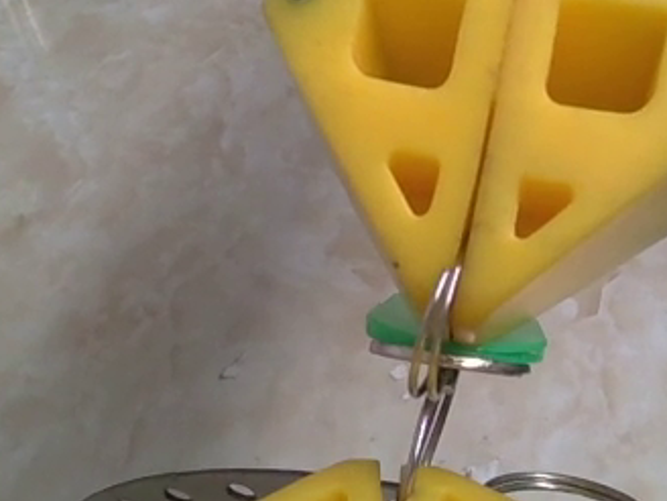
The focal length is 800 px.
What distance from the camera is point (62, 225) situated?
1.385ft

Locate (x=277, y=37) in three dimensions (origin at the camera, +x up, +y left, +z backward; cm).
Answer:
(2.2, 0.6, -8.1)

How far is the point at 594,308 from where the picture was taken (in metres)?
0.354

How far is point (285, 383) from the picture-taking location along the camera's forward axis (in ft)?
1.137

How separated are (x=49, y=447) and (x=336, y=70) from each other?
0.301 meters

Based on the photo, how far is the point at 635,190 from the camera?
72 mm

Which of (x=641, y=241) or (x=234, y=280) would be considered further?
(x=234, y=280)

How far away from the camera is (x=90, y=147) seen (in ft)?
1.511

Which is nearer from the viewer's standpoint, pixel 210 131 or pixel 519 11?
pixel 519 11

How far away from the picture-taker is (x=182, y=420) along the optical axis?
0.341 metres

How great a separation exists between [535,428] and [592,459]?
0.97 inches

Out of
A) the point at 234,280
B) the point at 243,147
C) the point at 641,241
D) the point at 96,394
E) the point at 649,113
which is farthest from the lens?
the point at 243,147

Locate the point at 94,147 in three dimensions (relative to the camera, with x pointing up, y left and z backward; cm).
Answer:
(5.9, 13.5, -46.0)

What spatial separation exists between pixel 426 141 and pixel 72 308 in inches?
13.27

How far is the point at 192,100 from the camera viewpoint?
1.579 ft

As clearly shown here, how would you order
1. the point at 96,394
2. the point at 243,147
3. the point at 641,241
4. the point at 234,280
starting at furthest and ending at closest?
the point at 243,147
the point at 234,280
the point at 96,394
the point at 641,241

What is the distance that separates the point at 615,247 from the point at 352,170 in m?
0.030

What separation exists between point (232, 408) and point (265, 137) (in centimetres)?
17.1

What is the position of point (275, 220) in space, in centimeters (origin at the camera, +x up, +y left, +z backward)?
(1.5, 2.9, -41.0)

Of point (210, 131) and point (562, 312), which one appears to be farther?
point (210, 131)

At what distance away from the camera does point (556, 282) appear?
0.272 ft

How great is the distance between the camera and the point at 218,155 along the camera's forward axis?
0.446 meters

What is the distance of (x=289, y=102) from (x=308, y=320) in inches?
6.24
